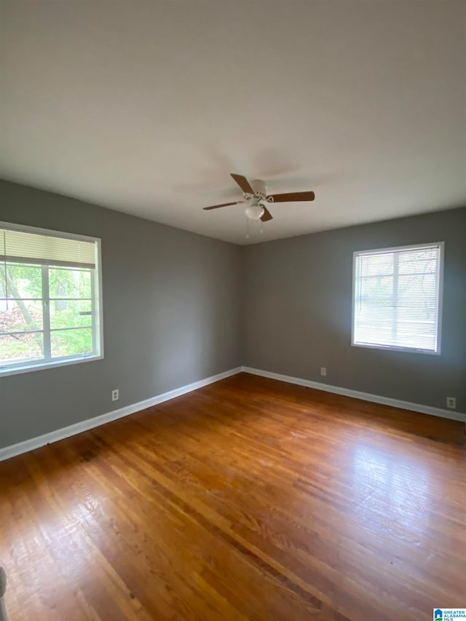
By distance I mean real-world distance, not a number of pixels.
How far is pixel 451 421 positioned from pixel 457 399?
0.27 metres

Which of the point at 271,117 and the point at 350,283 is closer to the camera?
the point at 271,117

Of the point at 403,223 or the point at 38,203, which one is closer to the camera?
the point at 38,203

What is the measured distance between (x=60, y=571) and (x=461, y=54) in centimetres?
326

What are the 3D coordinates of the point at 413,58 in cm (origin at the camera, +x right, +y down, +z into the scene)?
(82, -115, 116)

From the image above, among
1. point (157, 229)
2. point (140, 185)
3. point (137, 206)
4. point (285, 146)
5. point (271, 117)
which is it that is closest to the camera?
point (271, 117)

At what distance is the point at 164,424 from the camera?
120 inches

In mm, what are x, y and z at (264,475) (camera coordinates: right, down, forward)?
(271, 1409, 2182)

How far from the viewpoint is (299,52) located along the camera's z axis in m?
1.13

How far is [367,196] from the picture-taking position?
8.84ft

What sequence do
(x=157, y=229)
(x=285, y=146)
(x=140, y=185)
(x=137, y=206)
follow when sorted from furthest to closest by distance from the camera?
(x=157, y=229)
(x=137, y=206)
(x=140, y=185)
(x=285, y=146)

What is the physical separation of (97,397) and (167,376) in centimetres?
100

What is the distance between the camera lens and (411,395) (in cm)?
338

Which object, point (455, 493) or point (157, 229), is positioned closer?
point (455, 493)

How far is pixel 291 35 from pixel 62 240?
2677mm

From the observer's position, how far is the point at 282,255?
454cm

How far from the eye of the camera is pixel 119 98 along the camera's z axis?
1385mm

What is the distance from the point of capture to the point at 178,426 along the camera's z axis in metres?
3.01

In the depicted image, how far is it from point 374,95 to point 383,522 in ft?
8.55

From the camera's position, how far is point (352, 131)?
1.64 metres

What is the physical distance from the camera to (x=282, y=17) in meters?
0.99

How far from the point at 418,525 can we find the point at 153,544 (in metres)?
1.71

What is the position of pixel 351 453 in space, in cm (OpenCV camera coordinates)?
(115, 140, 248)
